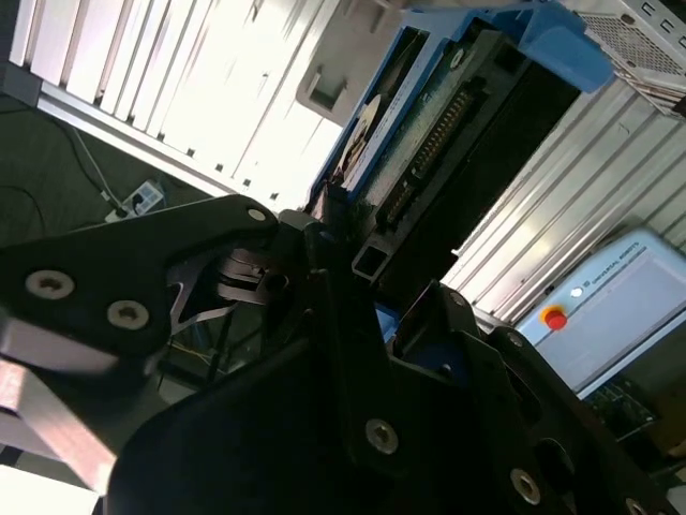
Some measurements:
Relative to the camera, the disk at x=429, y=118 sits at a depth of 119mm.
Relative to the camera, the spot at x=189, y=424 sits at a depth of 62mm.
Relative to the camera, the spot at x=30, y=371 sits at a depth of 64mm.
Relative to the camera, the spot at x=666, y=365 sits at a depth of 1930mm.
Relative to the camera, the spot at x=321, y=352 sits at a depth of 84mm.
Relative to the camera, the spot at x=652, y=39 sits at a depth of 342mm.
